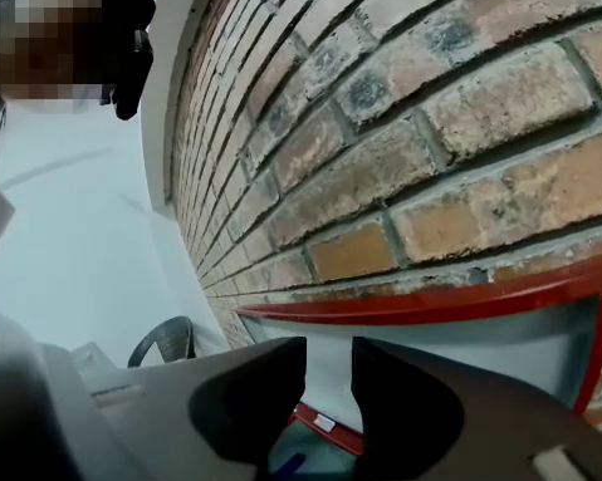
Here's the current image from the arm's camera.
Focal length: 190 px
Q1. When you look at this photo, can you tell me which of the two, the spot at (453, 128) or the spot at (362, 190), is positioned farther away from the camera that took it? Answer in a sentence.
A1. When the spot at (453, 128) and the spot at (362, 190) are compared by camera distance, the farther is the spot at (362, 190).

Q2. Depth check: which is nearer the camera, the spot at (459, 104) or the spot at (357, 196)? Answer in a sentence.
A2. Of the spot at (357, 196) and the spot at (459, 104), the one nearer the lens is the spot at (459, 104).

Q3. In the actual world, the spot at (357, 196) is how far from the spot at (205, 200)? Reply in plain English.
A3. Straight-line distance, the spot at (357, 196) to the spot at (205, 200): 20.3 in.

